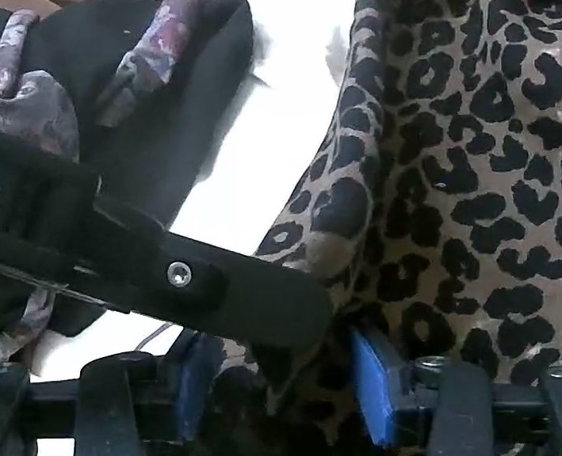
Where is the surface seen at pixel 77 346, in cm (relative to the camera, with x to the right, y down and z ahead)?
(-11.3, 6.7, 31.1)

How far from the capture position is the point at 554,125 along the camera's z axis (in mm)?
252

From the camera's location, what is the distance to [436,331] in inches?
9.22

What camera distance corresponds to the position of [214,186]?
334 millimetres

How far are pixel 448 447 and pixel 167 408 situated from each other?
4.3 centimetres

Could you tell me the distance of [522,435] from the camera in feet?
0.276

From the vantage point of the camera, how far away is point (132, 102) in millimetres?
349

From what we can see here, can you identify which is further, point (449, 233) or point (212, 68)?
point (212, 68)

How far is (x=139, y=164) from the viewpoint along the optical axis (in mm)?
341

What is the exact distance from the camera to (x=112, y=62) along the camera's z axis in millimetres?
349

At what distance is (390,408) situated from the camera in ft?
0.300

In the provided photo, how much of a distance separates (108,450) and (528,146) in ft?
0.801

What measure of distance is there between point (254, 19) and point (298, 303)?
33.5cm

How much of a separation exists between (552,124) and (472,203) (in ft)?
0.179

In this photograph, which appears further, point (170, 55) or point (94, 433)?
point (170, 55)

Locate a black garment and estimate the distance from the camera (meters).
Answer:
[106, 100], 0.341 meters

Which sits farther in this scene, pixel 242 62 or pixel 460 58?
pixel 242 62

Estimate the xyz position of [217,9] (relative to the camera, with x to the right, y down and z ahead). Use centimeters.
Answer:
(-4.5, -15.4, 39.8)
